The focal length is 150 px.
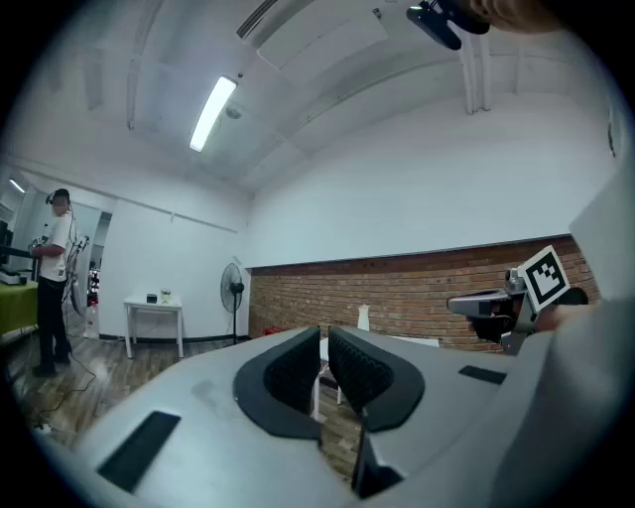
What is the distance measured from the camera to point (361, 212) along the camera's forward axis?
1411mm

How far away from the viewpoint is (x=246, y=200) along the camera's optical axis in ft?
9.803

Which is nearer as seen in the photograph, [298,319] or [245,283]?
[298,319]

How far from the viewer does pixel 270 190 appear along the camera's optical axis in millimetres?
2689

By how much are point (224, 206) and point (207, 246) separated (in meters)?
0.860

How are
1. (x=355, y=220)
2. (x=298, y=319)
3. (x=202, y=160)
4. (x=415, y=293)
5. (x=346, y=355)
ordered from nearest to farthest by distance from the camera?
(x=346, y=355), (x=415, y=293), (x=355, y=220), (x=298, y=319), (x=202, y=160)

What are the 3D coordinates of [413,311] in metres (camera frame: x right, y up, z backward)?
(0.758, -0.474, -1.078)

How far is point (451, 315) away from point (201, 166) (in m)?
4.148

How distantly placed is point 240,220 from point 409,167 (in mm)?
2984

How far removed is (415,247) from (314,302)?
1214 millimetres

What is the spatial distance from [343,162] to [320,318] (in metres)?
1.898

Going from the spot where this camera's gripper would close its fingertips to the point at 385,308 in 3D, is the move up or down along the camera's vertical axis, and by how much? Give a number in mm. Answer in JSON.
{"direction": "down", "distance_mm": 430}

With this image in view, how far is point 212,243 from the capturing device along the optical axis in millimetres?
2359

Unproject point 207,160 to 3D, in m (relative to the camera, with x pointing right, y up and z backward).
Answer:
(-2.089, 1.728, -2.127)

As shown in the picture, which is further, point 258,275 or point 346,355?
point 258,275

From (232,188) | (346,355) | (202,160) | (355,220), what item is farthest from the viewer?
(232,188)

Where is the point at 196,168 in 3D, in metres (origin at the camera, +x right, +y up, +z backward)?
(-2.341, 1.616, -2.135)

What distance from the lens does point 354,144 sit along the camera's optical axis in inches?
64.85

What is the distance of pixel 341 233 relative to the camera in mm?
1504

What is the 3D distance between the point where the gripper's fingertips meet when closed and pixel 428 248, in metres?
1.195

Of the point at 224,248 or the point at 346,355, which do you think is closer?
the point at 346,355

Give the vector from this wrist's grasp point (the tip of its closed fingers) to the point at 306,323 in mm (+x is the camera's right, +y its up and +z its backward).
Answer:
(-186, -801, -1604)

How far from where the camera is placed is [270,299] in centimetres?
224.1

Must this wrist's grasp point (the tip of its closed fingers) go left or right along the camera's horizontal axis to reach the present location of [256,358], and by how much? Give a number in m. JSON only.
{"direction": "left", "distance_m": 0.040}

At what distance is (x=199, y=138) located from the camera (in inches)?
53.38

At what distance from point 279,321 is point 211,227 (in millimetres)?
2039

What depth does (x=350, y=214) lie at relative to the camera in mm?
1483
